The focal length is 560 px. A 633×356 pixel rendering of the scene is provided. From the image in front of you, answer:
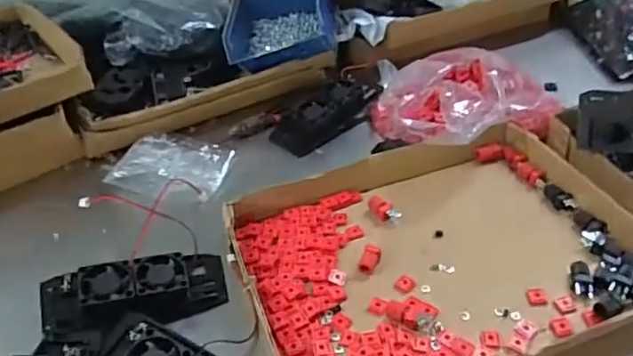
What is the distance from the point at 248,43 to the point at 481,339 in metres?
0.47

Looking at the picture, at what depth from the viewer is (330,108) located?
0.62m

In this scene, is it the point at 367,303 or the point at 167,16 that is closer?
the point at 367,303

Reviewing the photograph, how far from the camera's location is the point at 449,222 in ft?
1.68

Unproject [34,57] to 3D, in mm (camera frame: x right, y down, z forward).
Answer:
(-323, -138, 642)

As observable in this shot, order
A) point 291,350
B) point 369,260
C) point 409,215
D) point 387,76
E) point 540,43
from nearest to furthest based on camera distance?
1. point 291,350
2. point 369,260
3. point 409,215
4. point 387,76
5. point 540,43

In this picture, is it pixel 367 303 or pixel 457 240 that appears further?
pixel 457 240

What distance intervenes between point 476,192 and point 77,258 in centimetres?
38.3

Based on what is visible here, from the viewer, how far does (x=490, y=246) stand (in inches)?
19.25

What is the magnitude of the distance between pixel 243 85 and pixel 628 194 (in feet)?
1.34

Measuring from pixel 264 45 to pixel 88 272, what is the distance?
38.5 centimetres

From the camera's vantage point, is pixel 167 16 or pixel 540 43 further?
pixel 540 43

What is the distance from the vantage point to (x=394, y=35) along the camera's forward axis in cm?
69.7

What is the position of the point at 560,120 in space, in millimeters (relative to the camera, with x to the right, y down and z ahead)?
(245, -58, 565)

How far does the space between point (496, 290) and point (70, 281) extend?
33.8 centimetres

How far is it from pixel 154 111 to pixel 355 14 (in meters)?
0.28

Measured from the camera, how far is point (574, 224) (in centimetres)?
49.9

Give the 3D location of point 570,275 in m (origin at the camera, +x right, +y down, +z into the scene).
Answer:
(0.202, 0.077, 0.447)

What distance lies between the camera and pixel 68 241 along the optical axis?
527 mm

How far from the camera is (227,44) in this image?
66.3cm

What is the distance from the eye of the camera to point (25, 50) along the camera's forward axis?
25.99 inches

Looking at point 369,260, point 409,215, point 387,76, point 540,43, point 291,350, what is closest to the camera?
point 291,350

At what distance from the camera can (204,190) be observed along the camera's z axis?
22.00 inches
